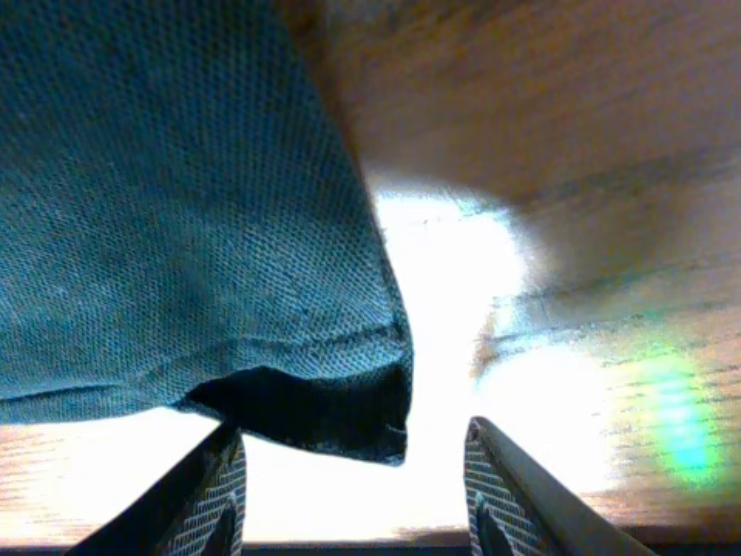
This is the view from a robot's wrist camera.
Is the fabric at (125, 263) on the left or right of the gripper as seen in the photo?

left

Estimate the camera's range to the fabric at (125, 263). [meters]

0.076 m

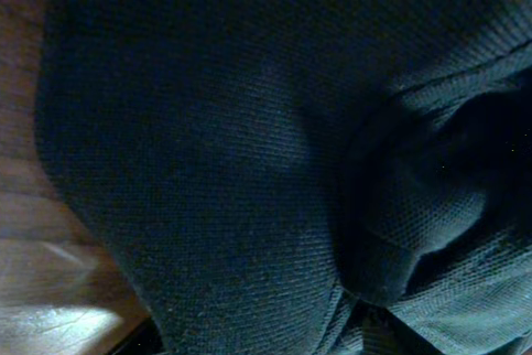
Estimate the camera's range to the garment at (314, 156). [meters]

0.067 m

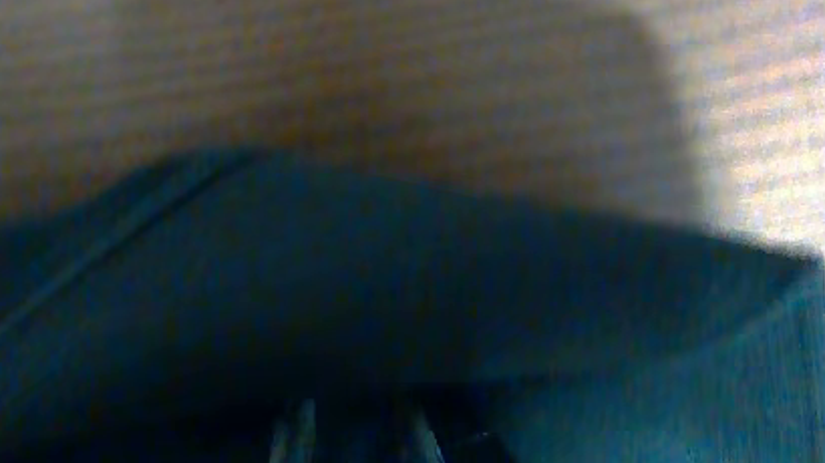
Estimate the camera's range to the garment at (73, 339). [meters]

0.103 m

